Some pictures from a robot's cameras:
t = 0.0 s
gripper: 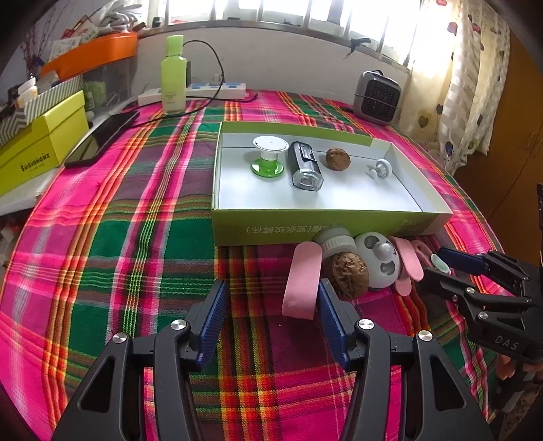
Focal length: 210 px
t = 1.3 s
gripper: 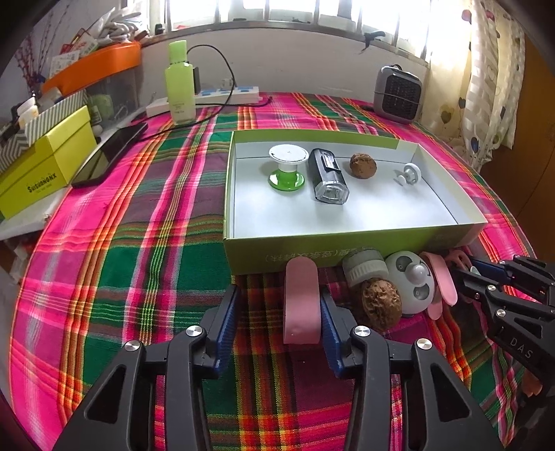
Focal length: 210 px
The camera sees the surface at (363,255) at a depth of 12.2 centimeters.
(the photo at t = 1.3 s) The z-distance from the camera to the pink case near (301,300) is 10.3 centimeters.
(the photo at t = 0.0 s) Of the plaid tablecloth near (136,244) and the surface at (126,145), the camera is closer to the plaid tablecloth near (136,244).
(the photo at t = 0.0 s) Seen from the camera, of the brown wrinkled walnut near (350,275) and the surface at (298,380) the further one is the brown wrinkled walnut near (350,275).
